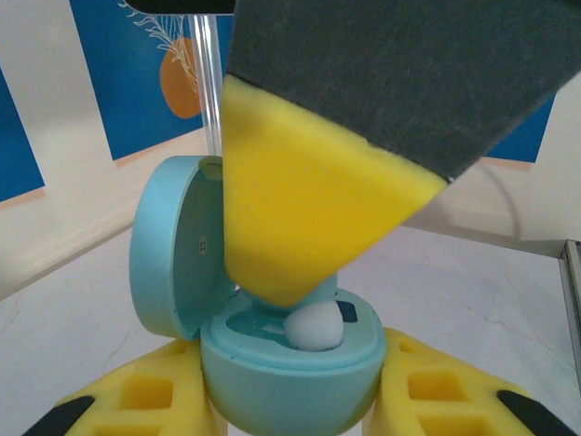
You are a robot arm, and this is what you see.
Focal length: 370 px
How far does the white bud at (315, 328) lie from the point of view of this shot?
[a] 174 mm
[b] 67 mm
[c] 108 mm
b
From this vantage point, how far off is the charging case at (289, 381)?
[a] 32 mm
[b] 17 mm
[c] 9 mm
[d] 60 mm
d
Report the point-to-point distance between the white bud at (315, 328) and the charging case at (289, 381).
11 mm
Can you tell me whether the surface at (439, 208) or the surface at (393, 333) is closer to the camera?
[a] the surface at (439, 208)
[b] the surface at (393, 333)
b
